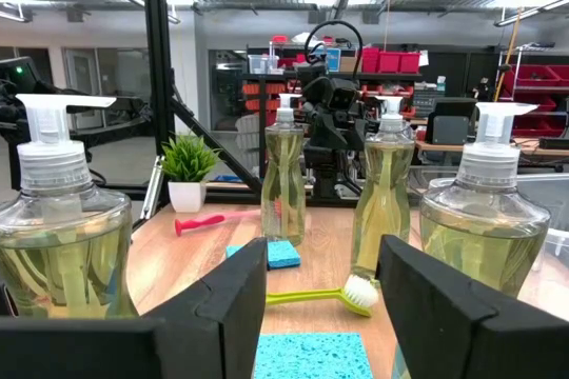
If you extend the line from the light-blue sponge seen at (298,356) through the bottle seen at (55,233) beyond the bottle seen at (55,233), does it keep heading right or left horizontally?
left
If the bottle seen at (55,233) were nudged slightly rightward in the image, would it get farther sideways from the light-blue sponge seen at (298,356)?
no
